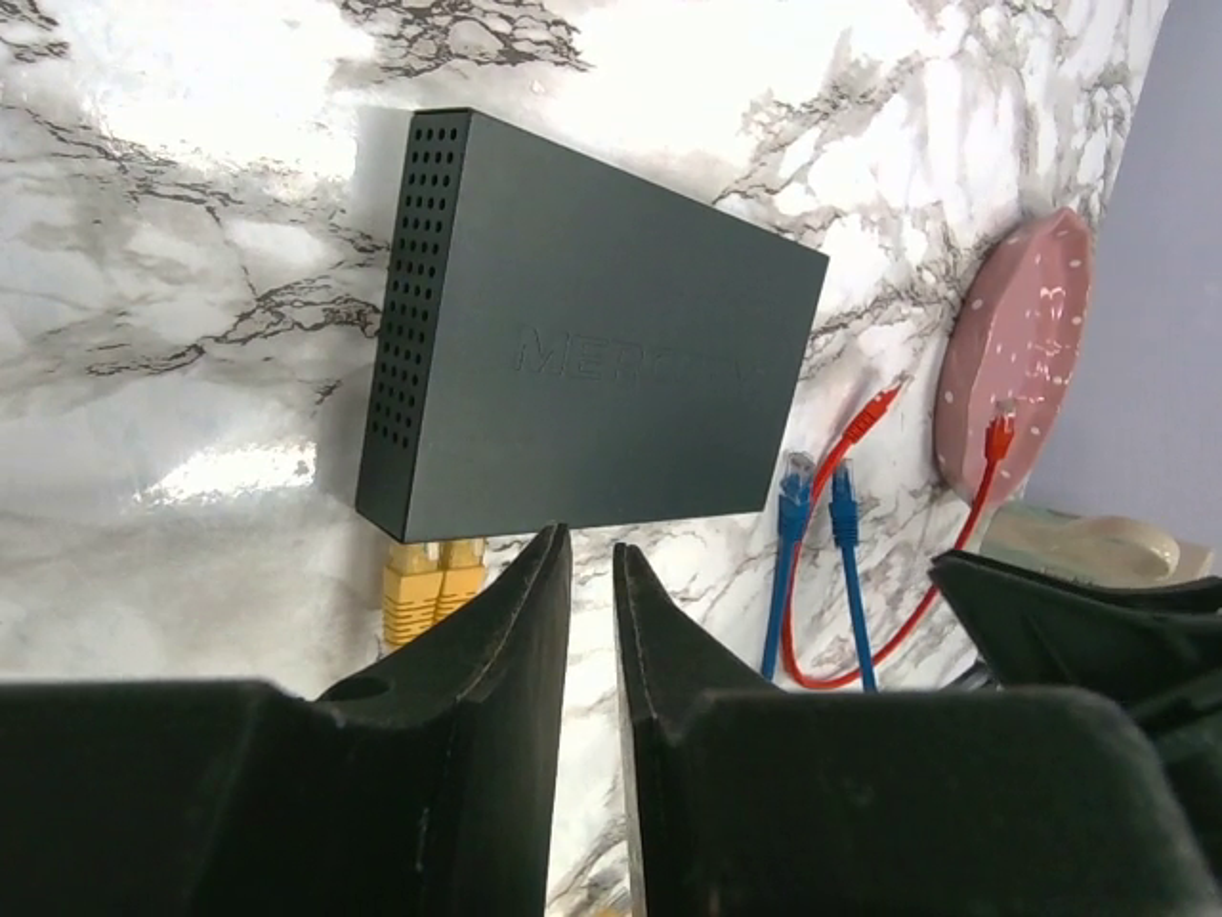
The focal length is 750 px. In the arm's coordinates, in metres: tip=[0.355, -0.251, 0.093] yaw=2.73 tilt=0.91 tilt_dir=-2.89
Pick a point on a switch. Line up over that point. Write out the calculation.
Switch: pixel (592, 354)
Going straight down, the gripper lands at: (445, 494)
Gap right in the image ≈ 0.047 m
Gap up in the image ≈ 0.026 m
Image right, in the arm's axes = (cos(yaw), sin(yaw)) = (cos(2.73), sin(2.73)) = (-0.916, 0.400)
Image up, in the arm's axes = (-sin(yaw), cos(yaw)) = (-0.400, -0.916)
Move = gap right * image right + gap up * image up = 0.047 * (-0.916, 0.400) + 0.026 * (-0.400, -0.916) = (-0.053, -0.005) m
Goal = tip + move = (0.355, -0.251) + (-0.053, -0.005) = (0.302, -0.256) m
Distance to move = sqrt((-0.053)^2 + (-0.005)^2) = 0.053 m
Lined up to begin with (within 0.02 m)? 0.053 >= 0.02, so no
